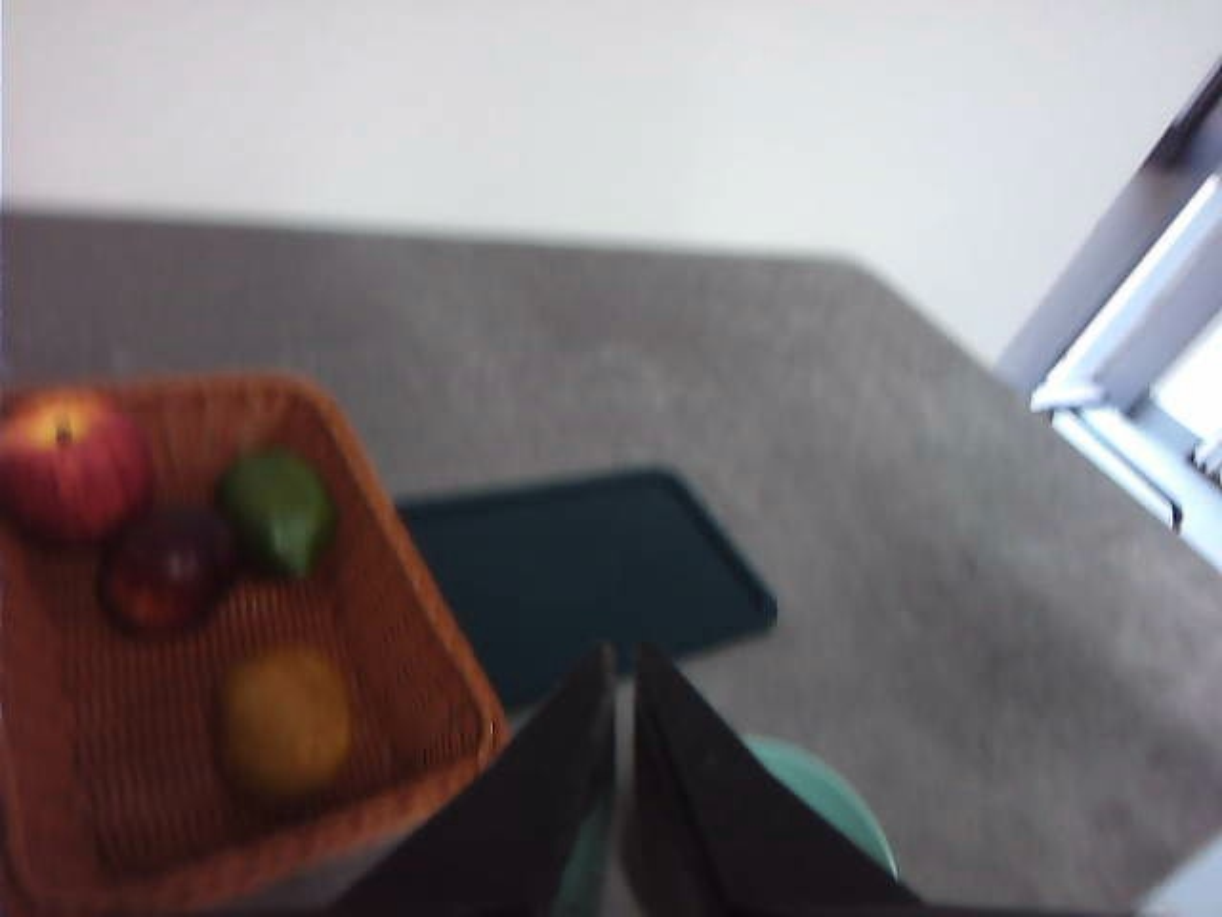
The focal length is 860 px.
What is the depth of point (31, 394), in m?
0.44
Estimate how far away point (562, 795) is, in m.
0.08
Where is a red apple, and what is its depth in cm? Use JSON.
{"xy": [73, 467], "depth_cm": 40.7}
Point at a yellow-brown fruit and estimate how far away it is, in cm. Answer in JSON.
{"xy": [281, 719], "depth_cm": 37.1}
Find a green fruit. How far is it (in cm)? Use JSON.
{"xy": [277, 511], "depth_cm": 45.0}
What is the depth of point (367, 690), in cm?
44.9
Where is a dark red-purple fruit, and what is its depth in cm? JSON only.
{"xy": [167, 566], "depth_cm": 40.1}
